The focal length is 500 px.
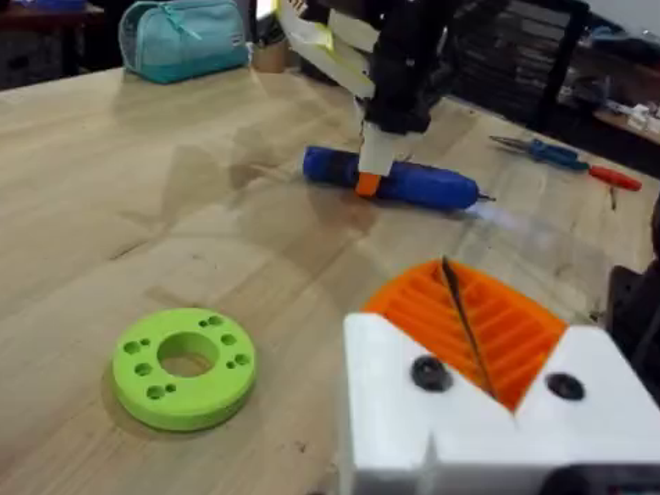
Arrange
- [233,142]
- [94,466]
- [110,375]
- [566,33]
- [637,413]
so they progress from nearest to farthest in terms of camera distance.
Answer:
[637,413] < [94,466] < [110,375] < [233,142] < [566,33]

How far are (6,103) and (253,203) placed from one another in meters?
0.324

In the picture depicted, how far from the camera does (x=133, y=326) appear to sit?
320 mm

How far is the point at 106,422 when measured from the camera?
0.288 m

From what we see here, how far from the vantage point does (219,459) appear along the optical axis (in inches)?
11.24

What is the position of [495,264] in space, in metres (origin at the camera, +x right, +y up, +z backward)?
(0.171, -0.017, -0.523)

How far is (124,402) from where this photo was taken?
0.948 ft

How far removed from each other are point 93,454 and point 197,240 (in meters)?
0.211

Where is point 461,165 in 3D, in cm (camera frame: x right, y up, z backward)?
(18.6, 11.6, -72.3)

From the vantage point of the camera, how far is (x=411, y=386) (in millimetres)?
105

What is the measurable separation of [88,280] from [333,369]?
195mm

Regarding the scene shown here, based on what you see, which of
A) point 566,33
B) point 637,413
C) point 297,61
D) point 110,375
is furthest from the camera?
point 566,33

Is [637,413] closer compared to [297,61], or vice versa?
[637,413]

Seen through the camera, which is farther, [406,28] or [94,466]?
[406,28]

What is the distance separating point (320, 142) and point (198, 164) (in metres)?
0.187

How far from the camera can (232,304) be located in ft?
1.279

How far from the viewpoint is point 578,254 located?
0.580 meters

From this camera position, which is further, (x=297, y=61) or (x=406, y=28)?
(x=297, y=61)

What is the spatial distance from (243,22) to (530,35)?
0.958m

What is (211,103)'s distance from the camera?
27.86 inches

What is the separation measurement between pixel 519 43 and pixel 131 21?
3.763 ft

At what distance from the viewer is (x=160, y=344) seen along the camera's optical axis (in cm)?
31.4

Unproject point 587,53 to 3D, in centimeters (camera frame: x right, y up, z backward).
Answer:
(76.7, 57.9, -152.3)
